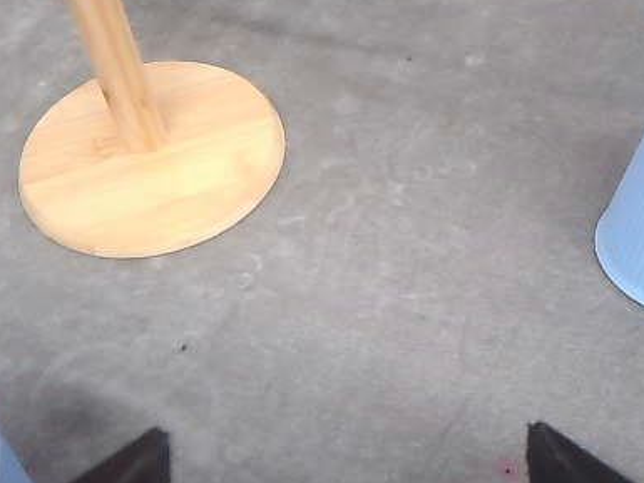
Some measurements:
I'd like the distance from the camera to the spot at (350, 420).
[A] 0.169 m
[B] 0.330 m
B
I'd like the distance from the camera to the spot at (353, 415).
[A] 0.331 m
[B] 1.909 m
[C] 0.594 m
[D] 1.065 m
A
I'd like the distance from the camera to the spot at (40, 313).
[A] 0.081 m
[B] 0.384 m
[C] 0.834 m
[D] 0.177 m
B
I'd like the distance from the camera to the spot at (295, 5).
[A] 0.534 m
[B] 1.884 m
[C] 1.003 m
A
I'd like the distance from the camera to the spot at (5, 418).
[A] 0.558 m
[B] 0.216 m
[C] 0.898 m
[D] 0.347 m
D
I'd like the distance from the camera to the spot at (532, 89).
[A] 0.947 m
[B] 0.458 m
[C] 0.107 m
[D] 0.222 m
B
